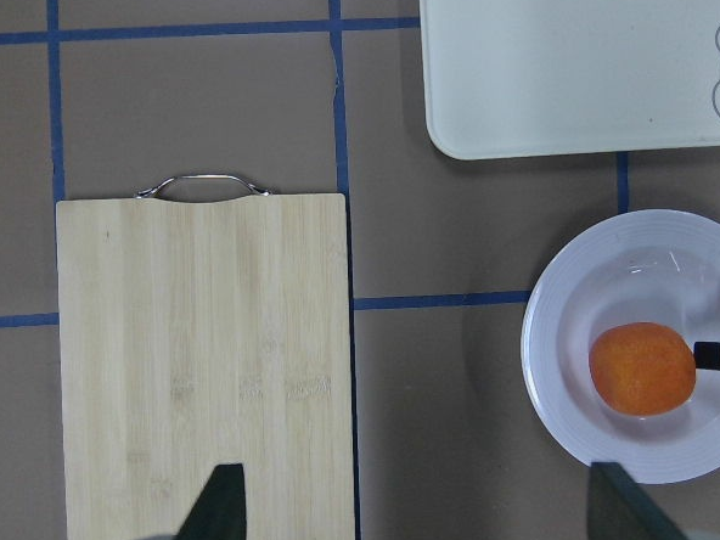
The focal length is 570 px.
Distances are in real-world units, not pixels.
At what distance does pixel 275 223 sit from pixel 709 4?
1.319 feet

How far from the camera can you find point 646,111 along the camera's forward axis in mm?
469

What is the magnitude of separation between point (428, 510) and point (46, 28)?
51.7cm

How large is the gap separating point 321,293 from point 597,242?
9.13 inches

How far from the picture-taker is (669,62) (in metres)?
0.465

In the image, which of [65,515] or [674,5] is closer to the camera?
[674,5]

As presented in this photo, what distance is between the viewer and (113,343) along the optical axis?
0.477m

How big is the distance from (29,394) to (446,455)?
360 mm

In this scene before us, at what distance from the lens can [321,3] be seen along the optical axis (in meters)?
0.468

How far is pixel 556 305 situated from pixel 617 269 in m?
0.063

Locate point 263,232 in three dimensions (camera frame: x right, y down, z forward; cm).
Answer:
(-8.0, -3.1, 47.4)

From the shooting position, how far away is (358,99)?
474 mm

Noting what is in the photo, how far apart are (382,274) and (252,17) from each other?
0.779 feet

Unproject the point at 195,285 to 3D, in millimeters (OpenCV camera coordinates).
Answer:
(-136, 13, 475)

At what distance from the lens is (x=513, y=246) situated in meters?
0.481

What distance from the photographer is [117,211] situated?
0.477 m

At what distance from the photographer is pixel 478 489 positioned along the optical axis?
1.610ft

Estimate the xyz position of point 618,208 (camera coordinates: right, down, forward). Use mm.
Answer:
(219, -52, 477)

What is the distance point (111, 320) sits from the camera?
1.564 ft
